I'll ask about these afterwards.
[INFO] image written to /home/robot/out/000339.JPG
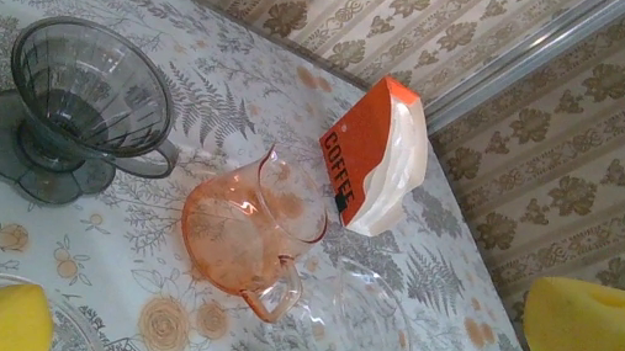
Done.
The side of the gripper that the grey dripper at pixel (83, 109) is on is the left.
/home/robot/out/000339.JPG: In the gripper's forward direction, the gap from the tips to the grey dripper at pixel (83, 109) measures 0.24 metres.
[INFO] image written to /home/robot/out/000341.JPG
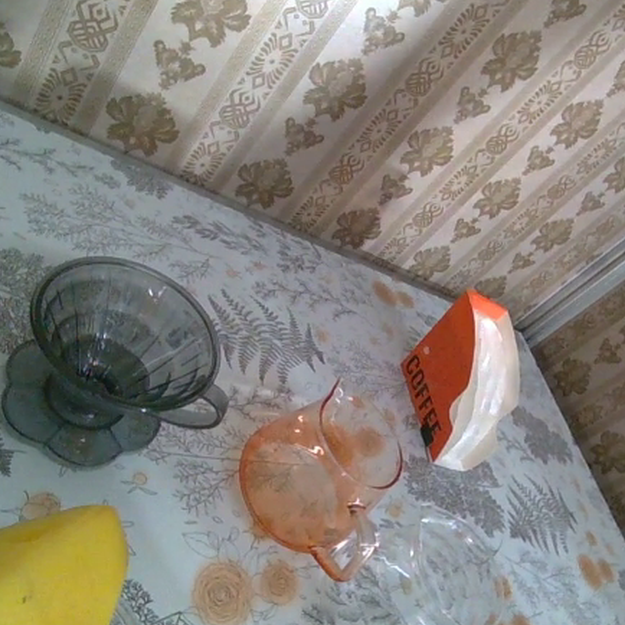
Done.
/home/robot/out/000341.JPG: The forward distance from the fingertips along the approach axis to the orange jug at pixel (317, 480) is 0.27 metres.
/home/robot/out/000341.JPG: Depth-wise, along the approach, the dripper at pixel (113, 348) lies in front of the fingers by 0.24 metres.
